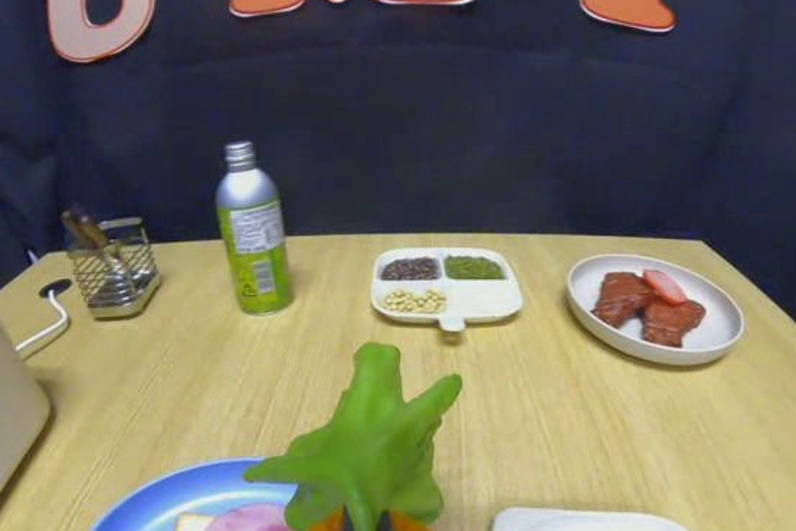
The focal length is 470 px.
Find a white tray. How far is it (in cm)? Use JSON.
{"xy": [481, 297], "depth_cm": 50.0}
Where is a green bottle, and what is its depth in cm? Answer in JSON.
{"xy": [245, 193], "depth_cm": 44.4}
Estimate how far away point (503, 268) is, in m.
0.566
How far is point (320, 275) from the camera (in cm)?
60.8
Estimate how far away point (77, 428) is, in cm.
35.8
